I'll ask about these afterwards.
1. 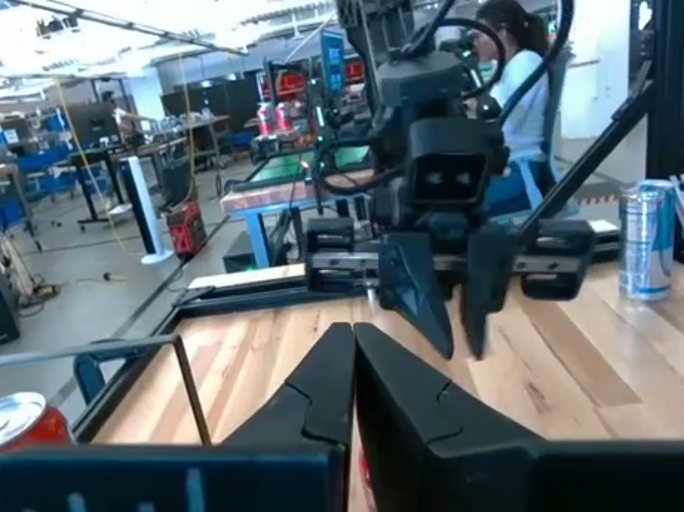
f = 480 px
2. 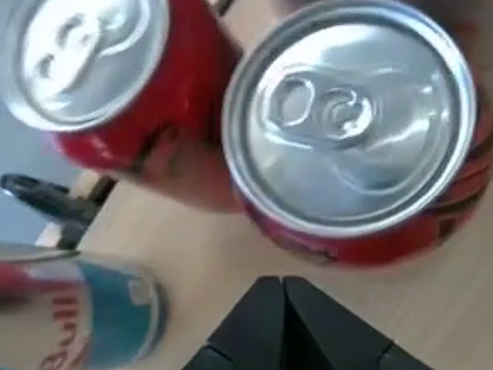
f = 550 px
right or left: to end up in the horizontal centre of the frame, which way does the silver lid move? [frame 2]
Left
